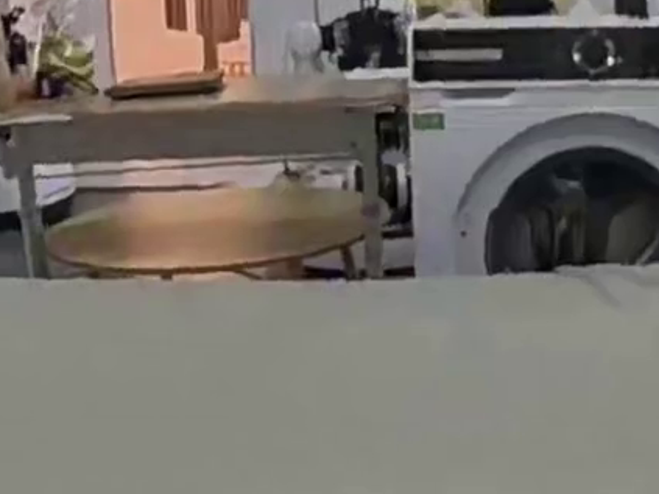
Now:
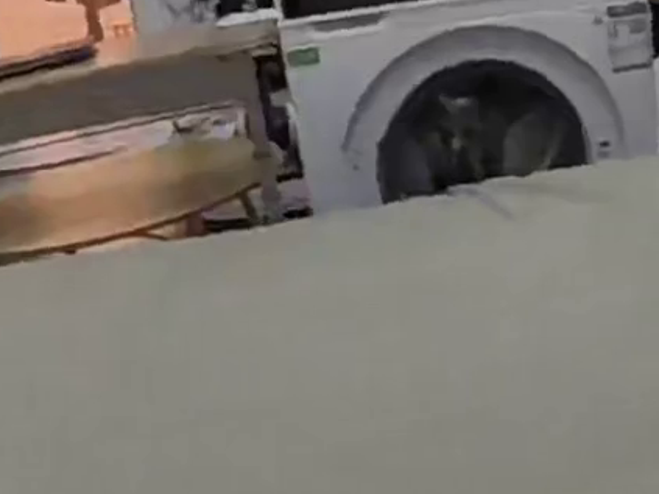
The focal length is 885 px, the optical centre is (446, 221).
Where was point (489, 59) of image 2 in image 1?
[607, 147]
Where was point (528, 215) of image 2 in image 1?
[631, 305]
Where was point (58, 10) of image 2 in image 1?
[178, 38]
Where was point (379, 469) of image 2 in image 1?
out of view
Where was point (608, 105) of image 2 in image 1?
out of view
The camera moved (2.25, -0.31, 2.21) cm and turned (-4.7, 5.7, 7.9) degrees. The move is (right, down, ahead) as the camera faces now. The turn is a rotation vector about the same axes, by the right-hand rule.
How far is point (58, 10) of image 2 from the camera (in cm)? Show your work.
Same point in image 1: (178, 38)
Lens distortion: too large to triangulate
Depth ≈ 603.3 cm
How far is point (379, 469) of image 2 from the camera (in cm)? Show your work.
Same point in image 1: out of view, so can't triangulate
Depth ≈ 48.7 cm
